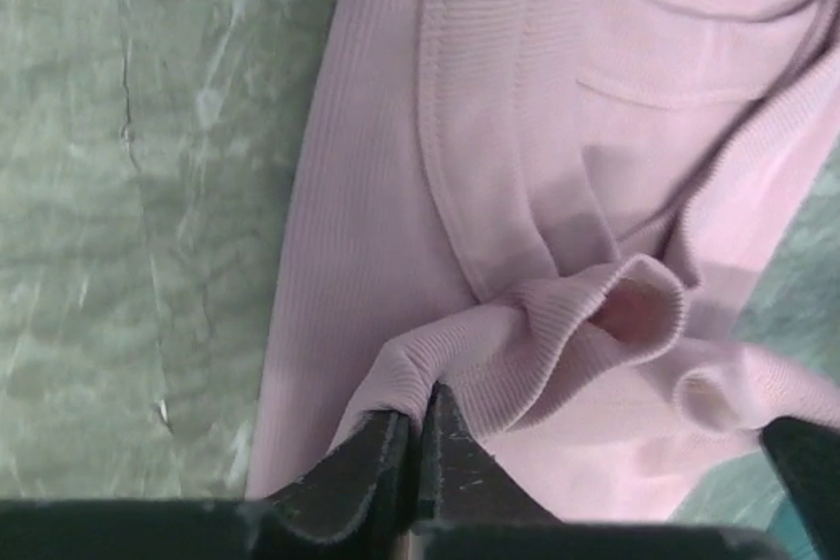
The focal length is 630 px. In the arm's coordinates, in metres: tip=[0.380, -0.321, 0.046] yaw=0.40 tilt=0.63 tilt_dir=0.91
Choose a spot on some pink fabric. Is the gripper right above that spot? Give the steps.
Pink fabric: pixel (574, 126)
Spot straight below the gripper: (373, 339)
Offset right in the picture ≈ 0.061 m
Offset up in the picture ≈ 0.048 m
Picture right, in the arm's axes = (cos(yaw), sin(yaw)) = (cos(0.40), sin(0.40)) = (0.921, 0.389)
Picture up, in the arm's axes = (-sin(yaw), cos(yaw)) = (-0.389, 0.921)
Move = offset right × picture right + offset up × picture up = 0.061 × (0.921, 0.389) + 0.048 × (-0.389, 0.921) = (0.038, 0.068) m
Goal = tip + move = (0.380, -0.321) + (0.038, 0.068) = (0.418, -0.253) m
Length of the move = √(0.038² + 0.068²) = 0.078 m
Lined up (within 0.02 m)? 0.078 ≥ 0.02, so no
